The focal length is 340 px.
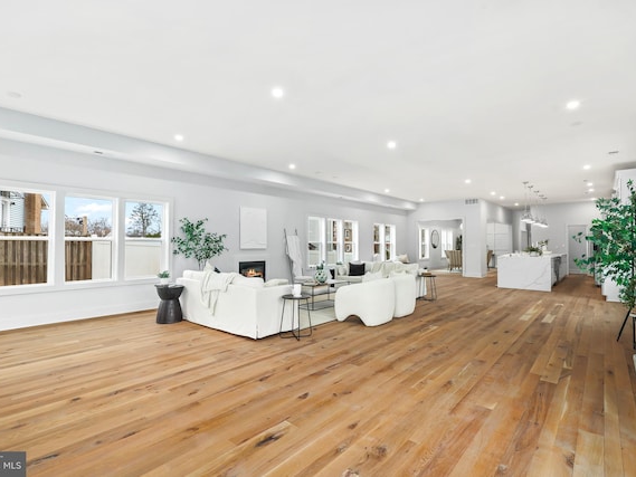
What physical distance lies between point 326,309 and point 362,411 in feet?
12.3

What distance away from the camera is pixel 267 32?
2599 millimetres

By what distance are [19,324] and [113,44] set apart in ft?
14.1

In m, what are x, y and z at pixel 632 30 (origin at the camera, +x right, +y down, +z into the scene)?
(2.39, -1.59, 2.65)

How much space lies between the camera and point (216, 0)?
2.25 metres

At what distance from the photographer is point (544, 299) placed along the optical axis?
301 inches

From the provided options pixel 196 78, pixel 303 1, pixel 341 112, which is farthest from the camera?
pixel 341 112

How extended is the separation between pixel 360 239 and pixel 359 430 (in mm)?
9098

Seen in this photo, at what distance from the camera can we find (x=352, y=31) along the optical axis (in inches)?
102

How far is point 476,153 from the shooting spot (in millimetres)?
6075

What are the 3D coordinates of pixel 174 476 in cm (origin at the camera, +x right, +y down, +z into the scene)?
(-76, 127, 176)

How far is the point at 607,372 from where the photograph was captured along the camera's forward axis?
11.0 feet

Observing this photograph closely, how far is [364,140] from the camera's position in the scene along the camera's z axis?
5315mm

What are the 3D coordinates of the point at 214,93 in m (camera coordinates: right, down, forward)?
(-1.14, -1.59, 3.64)

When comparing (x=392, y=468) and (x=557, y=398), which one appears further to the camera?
(x=557, y=398)

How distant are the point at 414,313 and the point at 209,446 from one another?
4.67m

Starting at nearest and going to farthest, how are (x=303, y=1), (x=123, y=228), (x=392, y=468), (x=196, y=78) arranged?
(x=392, y=468) < (x=303, y=1) < (x=196, y=78) < (x=123, y=228)

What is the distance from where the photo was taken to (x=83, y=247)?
18.0 ft

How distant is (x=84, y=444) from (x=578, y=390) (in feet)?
12.4

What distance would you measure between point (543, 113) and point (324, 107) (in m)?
2.70

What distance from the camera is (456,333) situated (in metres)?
4.73

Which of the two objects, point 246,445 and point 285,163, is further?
point 285,163

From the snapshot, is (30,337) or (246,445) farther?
(30,337)
